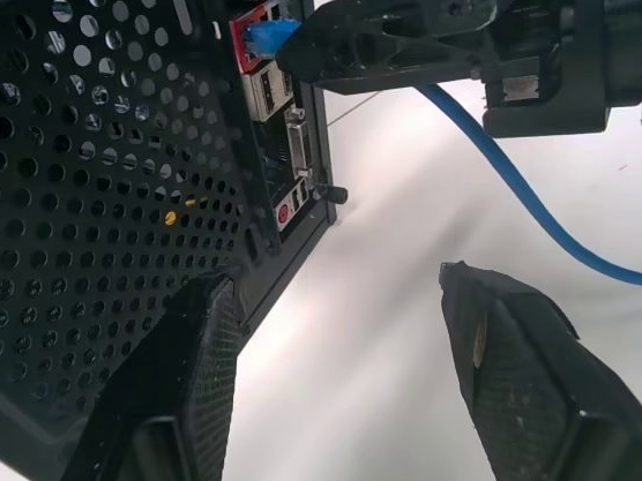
- Check: pixel (417, 456) nearer than 100 millimetres to camera?
- No
- Along the viewing direction, how far away is pixel (35, 188)? Don't use digits.
- One hundred seven millimetres
- For this image, determine the depth of pixel (510, 109). Don't use digits.
- One hundred seventeen millimetres
